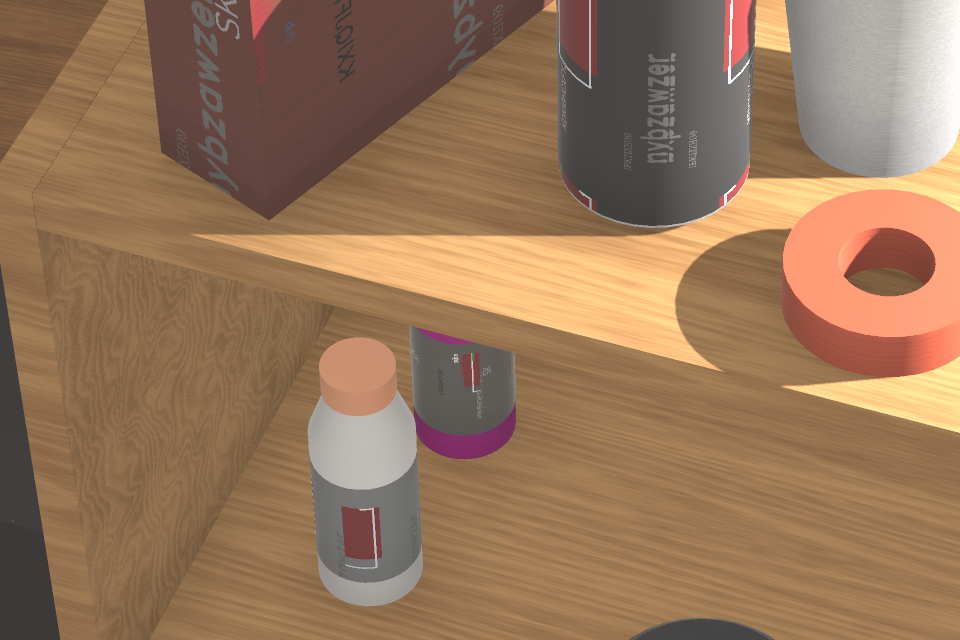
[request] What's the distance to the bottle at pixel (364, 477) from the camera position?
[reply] 1.51 m.
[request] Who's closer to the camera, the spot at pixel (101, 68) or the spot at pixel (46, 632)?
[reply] The spot at pixel (101, 68).
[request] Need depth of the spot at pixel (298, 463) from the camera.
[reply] 1.62 m.
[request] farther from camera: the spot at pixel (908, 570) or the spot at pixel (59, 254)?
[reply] The spot at pixel (908, 570).
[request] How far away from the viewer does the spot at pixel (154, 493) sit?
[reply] 1.52 m.
